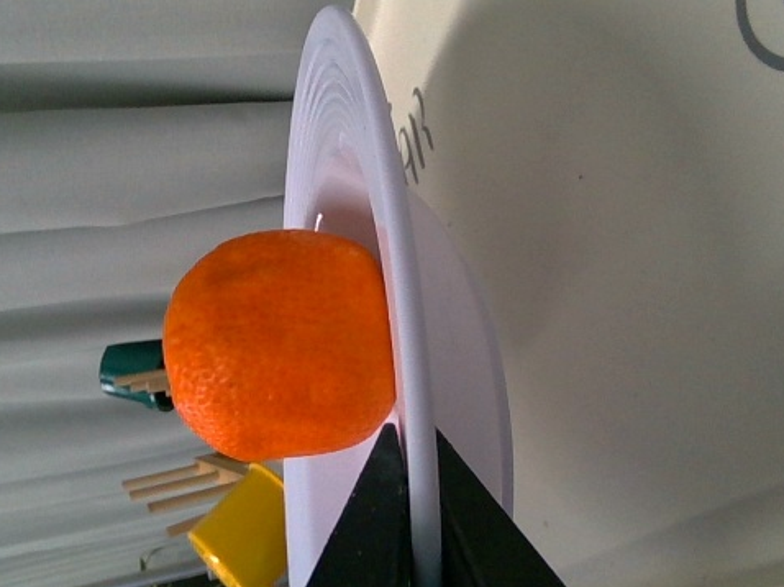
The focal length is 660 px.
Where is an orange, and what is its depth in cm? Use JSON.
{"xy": [276, 335], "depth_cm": 13.8}
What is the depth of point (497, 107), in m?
0.203
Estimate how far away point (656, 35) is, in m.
0.140
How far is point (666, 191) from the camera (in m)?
0.142
